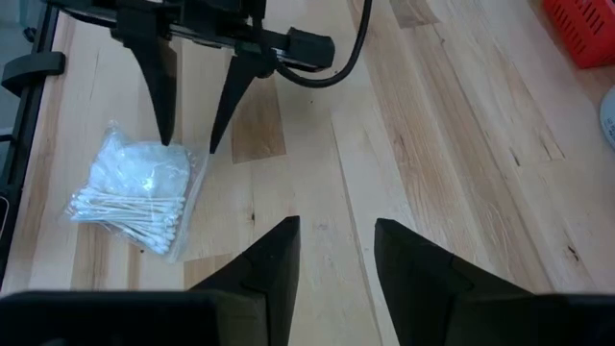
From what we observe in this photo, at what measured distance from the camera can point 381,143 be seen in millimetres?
262

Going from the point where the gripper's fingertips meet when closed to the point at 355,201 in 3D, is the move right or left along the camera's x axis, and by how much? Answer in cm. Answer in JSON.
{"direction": "right", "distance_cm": 2.6}

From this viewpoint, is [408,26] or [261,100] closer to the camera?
[261,100]

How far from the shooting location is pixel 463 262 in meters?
0.071

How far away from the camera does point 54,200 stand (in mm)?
261

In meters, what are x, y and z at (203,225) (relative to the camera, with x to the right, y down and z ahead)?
(-0.082, 0.040, 0.244)

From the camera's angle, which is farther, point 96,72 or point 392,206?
point 96,72

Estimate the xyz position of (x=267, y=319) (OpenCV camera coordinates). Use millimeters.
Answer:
(-8, 28, 60)

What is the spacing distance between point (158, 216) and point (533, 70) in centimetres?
34.8

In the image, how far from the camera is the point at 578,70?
0.906 ft

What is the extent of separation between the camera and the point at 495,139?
25.6 centimetres

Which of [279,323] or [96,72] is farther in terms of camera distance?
[96,72]

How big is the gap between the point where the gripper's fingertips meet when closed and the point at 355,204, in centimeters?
13.6

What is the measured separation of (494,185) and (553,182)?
46mm

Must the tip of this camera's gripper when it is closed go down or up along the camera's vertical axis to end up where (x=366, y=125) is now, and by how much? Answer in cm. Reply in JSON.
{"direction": "up", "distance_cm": 6.1}

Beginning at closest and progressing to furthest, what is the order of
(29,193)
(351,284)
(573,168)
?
(351,284) < (573,168) < (29,193)

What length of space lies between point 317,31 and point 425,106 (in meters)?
0.134

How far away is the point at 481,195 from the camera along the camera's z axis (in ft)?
0.784

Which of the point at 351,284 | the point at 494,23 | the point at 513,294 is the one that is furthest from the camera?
the point at 494,23

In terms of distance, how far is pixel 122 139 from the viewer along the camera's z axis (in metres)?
0.246

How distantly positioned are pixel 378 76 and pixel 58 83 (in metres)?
0.319

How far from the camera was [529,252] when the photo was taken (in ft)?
0.722

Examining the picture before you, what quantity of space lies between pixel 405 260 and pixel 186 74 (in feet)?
0.964

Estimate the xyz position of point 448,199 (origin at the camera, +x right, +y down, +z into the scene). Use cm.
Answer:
(10.8, 1.9, 23.9)

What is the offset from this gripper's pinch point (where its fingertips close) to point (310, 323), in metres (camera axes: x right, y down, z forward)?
(-0.008, 0.083, 0.103)

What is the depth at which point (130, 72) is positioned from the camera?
311 mm

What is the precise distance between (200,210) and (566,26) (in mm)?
360
